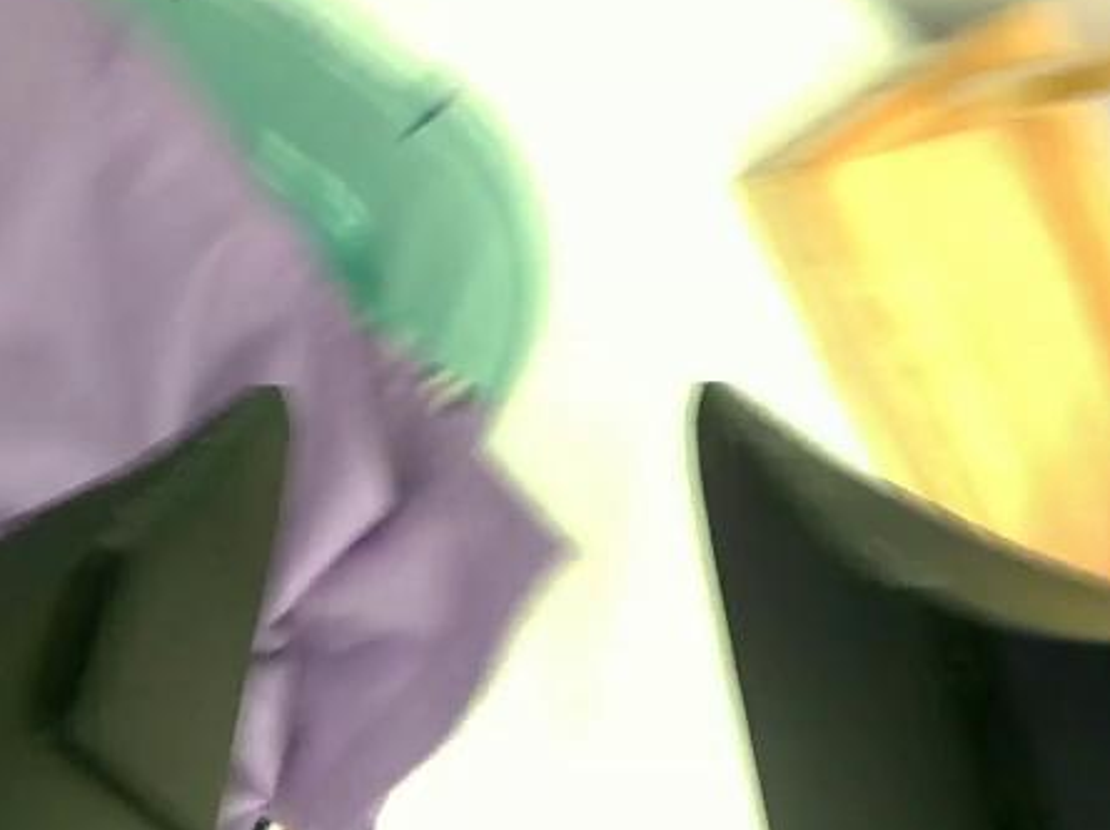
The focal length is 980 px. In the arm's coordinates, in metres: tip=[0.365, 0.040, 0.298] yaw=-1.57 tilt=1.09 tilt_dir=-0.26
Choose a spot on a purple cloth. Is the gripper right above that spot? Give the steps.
Purple cloth: pixel (1, 267)
Going straight down, the gripper lands at: (183, 425)
Error right in the picture: about -0.072 m
Error up in the picture: about 0.043 m
Picture right, in the arm's axes = (cos(yaw), sin(yaw)) = (cos(-1.57), sin(-1.57)) = (0.001, -1.000)
Picture up, in the arm's axes = (-sin(yaw), cos(yaw)) = (1.000, 0.001)
Move = error right * picture right + error up * picture up = -0.072 * (0.001, -1.000) + 0.043 * (1.000, 0.001) = (0.043, 0.072) m
Goal = tip + move = (0.365, 0.040) + (0.043, 0.072) = (0.408, 0.112) m
Length of the move = sqrt(0.043^2 + 0.072^2) = 0.084 m
Lined up (within 0.02 m)? 0.084 >= 0.02, so no
